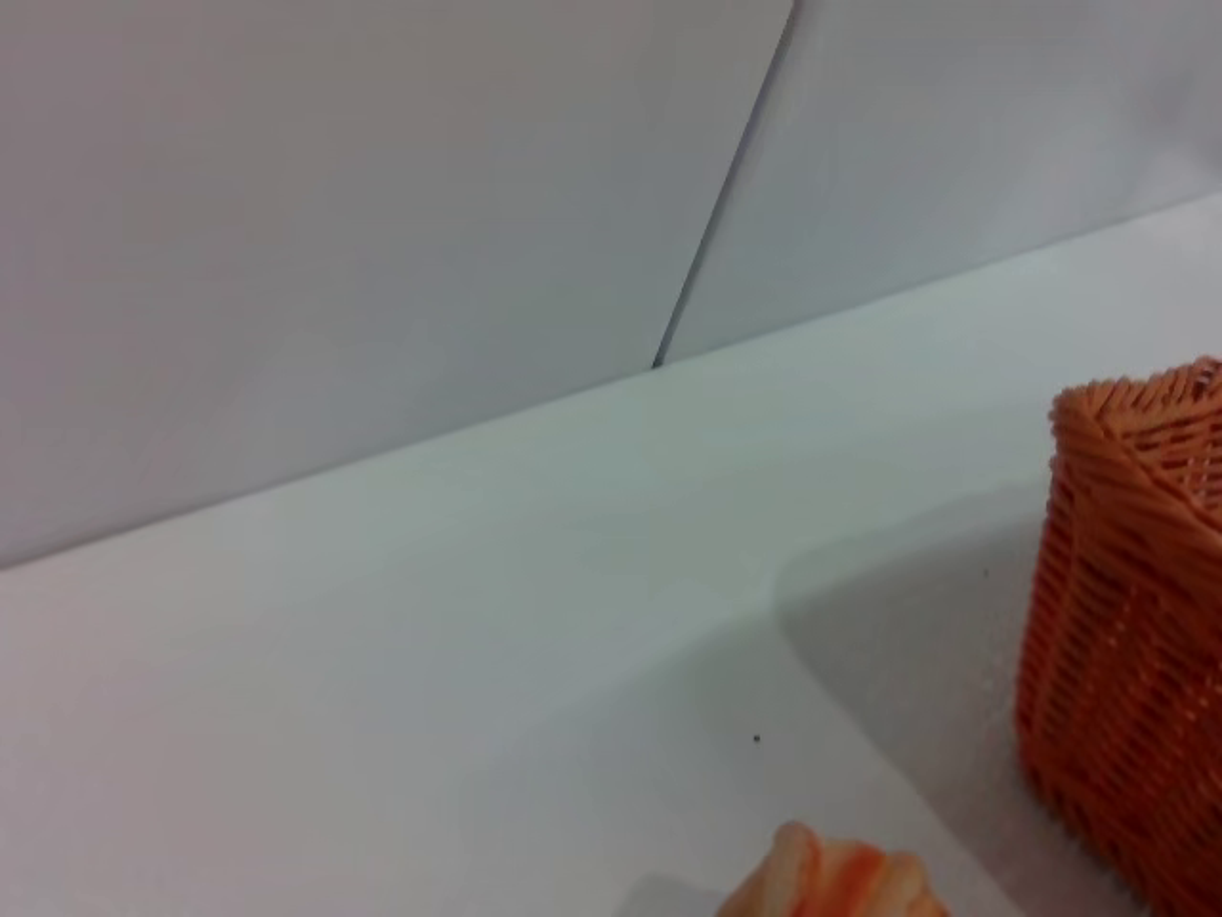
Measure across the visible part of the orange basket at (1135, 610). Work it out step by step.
Real size ≈ 11.8 cm
Edges: (1118, 379), (1118, 875)
Size in pixels = 875 - 379 = 496 px
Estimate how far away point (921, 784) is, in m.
0.291
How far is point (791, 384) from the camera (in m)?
0.422
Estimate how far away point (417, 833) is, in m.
0.241
